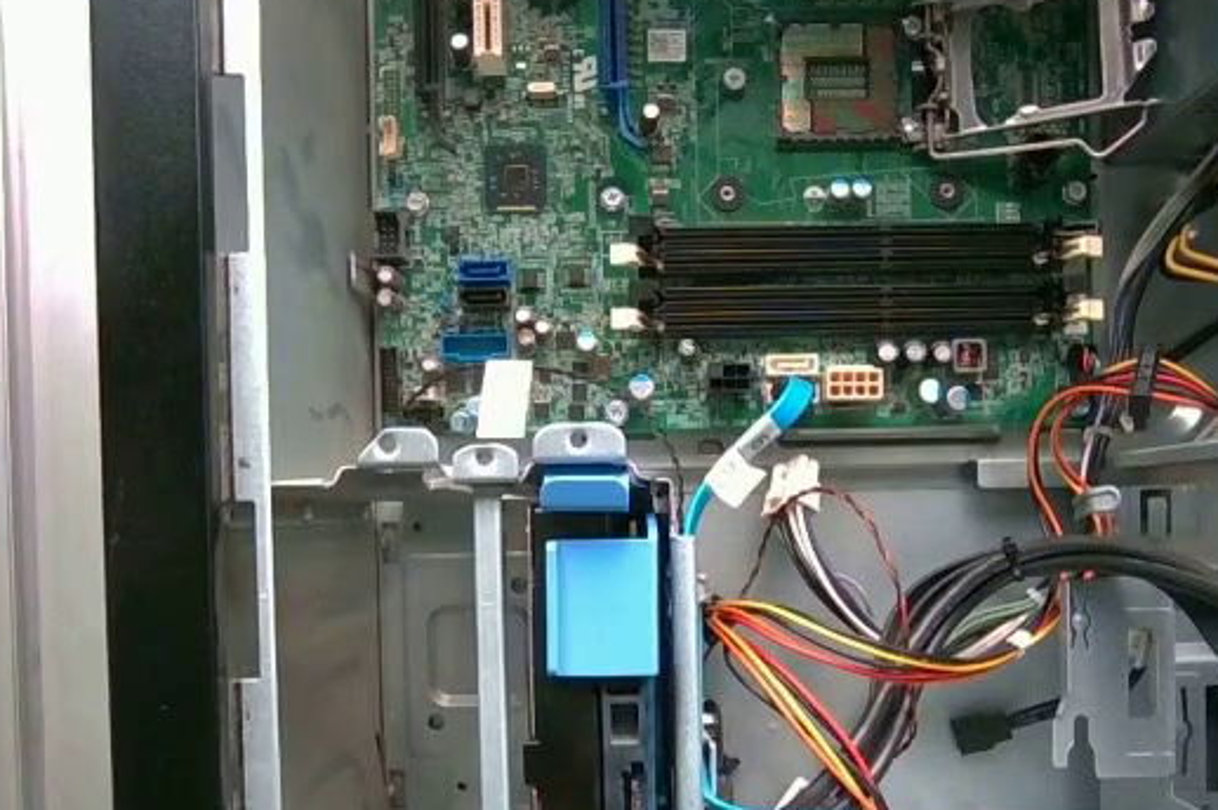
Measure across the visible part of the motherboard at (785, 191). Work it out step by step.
Actual size ~ 24.2 cm
Endpoints: (375, 191), (1091, 191)
Apparent size = 1091 - 375 = 716 px
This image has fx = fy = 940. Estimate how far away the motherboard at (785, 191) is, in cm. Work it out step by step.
Distance = focal length * actual size / apparent size = 940 * 24.2 / 716 = 31.8 cm
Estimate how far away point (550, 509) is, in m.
0.171
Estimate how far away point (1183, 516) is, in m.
0.268
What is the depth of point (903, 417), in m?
0.317
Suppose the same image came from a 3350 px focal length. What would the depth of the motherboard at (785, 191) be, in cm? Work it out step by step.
Distance = focal length * actual size / apparent size = 3350 * 24.2 / 716 = 113.2 cm
